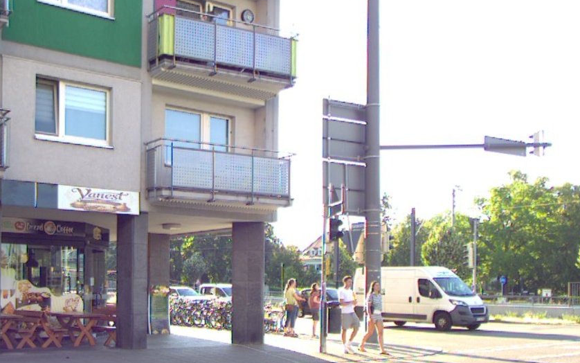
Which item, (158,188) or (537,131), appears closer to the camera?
(158,188)

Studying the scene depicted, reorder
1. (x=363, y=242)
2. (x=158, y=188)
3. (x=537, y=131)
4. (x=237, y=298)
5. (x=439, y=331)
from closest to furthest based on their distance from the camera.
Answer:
(x=158, y=188)
(x=237, y=298)
(x=363, y=242)
(x=439, y=331)
(x=537, y=131)

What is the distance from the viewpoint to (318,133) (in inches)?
823

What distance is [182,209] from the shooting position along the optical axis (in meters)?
16.3

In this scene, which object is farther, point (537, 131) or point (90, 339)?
point (537, 131)

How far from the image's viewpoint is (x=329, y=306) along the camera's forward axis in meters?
16.6

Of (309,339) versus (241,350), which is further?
(309,339)

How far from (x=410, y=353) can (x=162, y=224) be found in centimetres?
852

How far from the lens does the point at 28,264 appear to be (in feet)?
73.9

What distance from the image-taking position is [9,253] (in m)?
16.6

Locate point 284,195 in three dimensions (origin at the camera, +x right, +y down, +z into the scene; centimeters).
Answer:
(-19, 33, 1719)

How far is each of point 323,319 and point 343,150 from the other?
620 cm

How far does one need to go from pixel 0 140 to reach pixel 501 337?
50.9ft

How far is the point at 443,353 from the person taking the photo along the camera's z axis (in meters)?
16.3

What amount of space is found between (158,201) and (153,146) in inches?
58.5

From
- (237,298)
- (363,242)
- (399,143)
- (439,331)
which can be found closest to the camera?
(237,298)

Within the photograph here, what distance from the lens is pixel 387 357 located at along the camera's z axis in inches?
595

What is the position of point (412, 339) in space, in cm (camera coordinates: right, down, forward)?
(339, 429, 1979)

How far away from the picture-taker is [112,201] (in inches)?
588

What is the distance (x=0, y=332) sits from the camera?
14.2m

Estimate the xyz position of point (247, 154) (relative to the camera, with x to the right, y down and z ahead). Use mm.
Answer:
(-1042, -603, 16601)

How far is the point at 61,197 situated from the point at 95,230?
16.5 ft

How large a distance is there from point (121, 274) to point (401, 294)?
1563cm
